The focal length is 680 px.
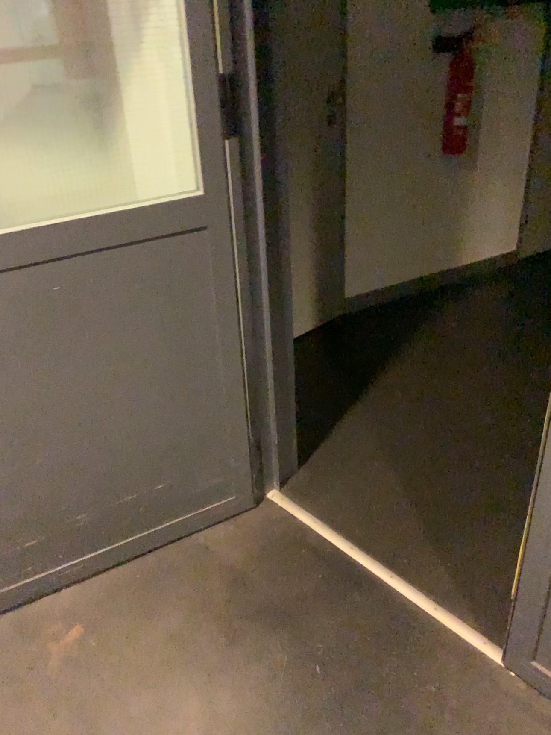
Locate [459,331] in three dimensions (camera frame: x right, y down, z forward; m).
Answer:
(0.84, -0.17, 3.12)

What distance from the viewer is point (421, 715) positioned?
157 cm

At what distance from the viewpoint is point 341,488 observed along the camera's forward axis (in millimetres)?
2252

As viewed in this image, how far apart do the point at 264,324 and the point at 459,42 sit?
1868 millimetres

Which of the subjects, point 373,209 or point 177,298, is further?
point 373,209

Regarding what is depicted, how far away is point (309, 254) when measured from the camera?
308 cm

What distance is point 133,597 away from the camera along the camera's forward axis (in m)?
1.91

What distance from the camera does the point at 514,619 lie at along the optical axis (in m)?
1.56

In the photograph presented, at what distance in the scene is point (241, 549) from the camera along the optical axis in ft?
6.69

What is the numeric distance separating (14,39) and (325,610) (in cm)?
153

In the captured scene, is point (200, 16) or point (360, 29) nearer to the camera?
point (200, 16)

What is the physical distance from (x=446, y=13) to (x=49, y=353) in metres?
2.30

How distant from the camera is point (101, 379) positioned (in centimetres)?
171

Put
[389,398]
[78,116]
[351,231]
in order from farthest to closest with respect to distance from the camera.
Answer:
[351,231] > [389,398] > [78,116]

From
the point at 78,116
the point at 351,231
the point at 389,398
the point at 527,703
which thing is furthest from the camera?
the point at 351,231

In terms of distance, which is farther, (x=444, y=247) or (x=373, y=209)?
(x=444, y=247)

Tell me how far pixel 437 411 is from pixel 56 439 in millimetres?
1459

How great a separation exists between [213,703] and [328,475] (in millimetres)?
873

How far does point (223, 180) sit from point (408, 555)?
117cm

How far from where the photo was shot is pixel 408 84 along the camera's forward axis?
2967mm

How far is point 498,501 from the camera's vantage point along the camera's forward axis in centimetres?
214

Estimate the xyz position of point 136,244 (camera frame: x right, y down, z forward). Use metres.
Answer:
(-0.33, -0.29, 1.60)

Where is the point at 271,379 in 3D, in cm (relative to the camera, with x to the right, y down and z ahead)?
(-1, 4, 209)
